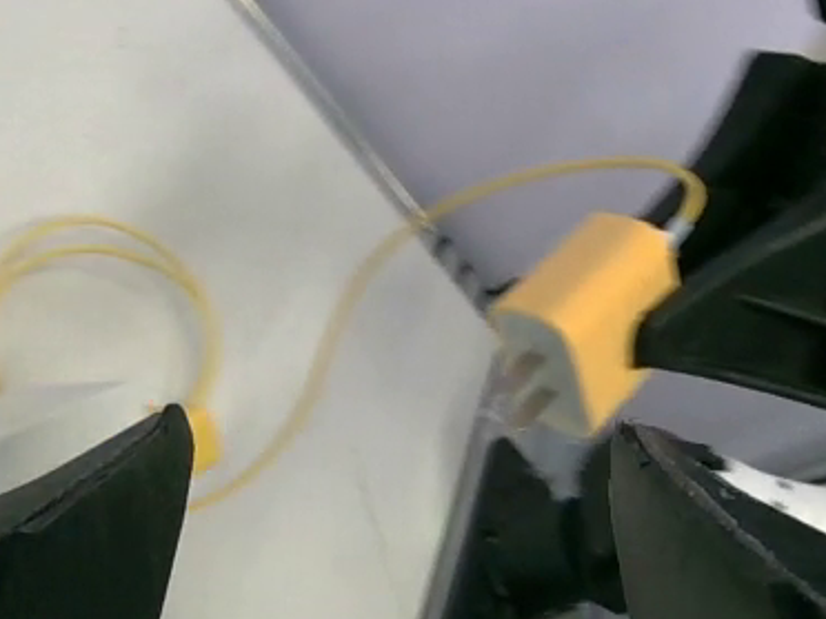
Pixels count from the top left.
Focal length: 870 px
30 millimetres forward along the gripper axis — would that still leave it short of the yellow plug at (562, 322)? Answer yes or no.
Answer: yes
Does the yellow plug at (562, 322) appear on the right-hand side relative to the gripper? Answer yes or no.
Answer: yes
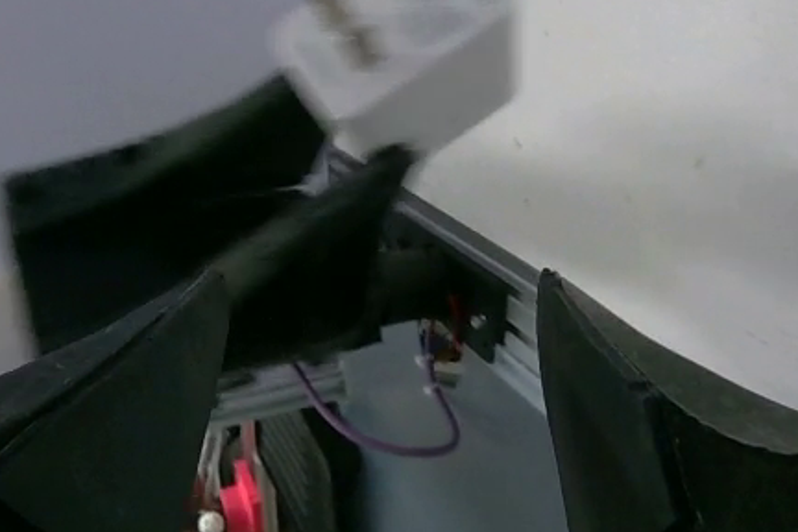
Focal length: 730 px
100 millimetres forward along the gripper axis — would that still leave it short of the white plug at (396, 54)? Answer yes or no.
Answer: no
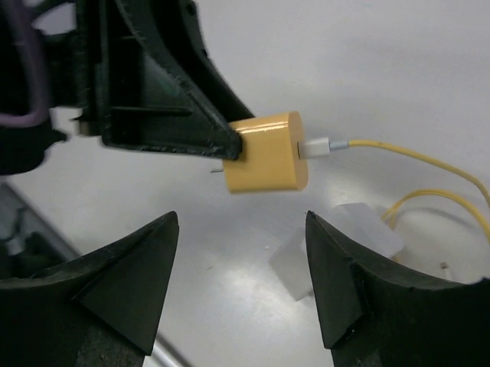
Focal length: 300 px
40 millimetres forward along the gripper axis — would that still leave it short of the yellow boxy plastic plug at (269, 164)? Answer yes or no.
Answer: no
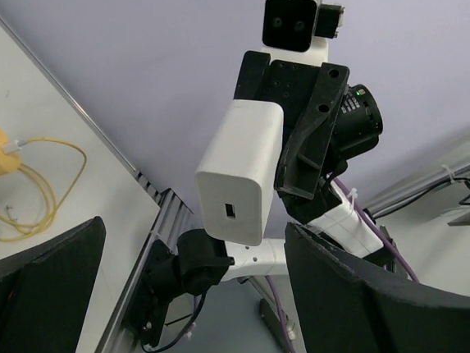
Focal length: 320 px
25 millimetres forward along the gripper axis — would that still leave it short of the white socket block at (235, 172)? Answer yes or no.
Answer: no
